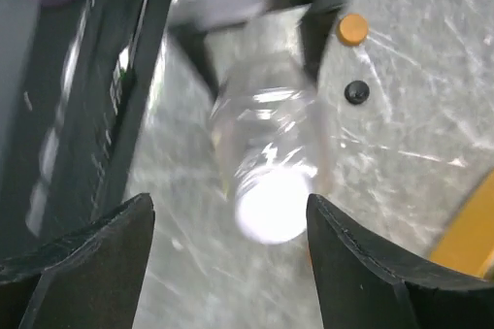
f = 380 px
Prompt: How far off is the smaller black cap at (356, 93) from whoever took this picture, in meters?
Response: I'd estimate 0.493 m.

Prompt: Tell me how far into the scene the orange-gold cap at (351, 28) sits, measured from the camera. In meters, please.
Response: Roughly 0.496 m from the viewpoint.

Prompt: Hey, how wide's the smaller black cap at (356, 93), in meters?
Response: About 0.033 m.

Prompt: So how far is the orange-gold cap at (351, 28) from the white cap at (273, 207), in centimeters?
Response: It comes to 37.8 cm.

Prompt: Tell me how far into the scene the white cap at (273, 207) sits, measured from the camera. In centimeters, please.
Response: The depth is 19.7 cm.

